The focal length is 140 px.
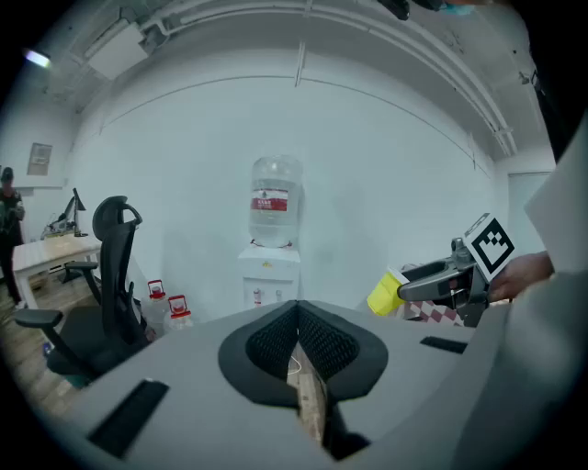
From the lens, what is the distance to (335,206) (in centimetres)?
87.4

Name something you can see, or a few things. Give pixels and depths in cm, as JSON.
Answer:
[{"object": "cup", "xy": [385, 294], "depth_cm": 20.3}, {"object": "dispenser", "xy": [269, 274], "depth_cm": 61.4}]

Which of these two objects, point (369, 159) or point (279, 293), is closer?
point (279, 293)

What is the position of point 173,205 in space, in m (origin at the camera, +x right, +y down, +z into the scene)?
(-0.854, -0.209, 0.778)

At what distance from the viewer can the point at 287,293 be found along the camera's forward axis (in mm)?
654

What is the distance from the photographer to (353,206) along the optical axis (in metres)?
0.882

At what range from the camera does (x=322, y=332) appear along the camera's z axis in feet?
0.248

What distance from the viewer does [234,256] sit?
86.4 cm

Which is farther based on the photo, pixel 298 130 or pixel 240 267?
pixel 298 130

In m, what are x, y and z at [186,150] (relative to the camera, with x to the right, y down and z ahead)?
(-0.767, -0.599, 0.736)

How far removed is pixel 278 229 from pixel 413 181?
116.2 cm

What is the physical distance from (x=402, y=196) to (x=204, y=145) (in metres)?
1.497

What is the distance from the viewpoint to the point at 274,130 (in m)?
0.779

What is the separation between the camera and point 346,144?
0.825 m

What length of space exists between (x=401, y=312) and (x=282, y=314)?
4.381 ft

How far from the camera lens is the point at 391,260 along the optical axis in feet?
3.156

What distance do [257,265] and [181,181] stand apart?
0.815 metres

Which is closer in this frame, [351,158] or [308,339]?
[308,339]
